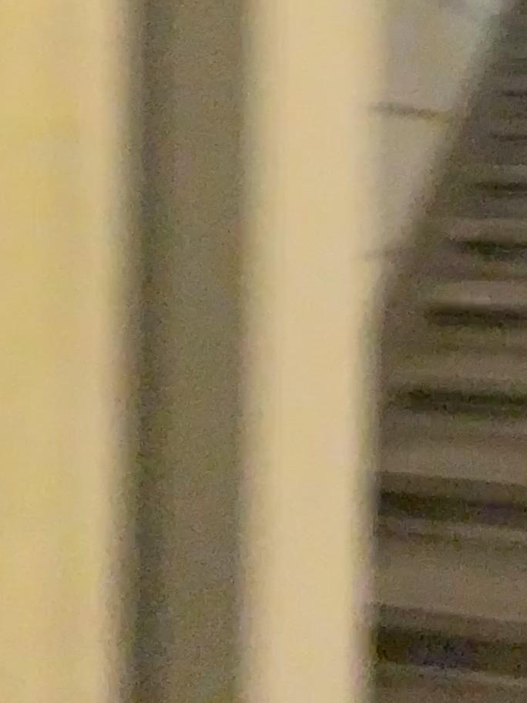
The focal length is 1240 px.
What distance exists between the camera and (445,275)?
10.1 feet

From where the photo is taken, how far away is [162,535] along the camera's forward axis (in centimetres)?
82

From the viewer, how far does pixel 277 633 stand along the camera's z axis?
1409 mm

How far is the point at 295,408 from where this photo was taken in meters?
1.34

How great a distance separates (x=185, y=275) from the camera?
0.77m

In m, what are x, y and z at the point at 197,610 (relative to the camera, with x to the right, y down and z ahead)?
(-0.04, 0.16, 0.81)

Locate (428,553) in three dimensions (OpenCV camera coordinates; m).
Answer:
(0.31, 0.37, 2.33)

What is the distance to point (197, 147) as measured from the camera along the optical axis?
752 mm

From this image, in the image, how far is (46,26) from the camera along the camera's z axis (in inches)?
30.2

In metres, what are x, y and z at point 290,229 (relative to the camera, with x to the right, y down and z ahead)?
(0.03, -0.13, 1.27)

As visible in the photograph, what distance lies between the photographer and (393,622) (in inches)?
87.8

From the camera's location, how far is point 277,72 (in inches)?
45.2
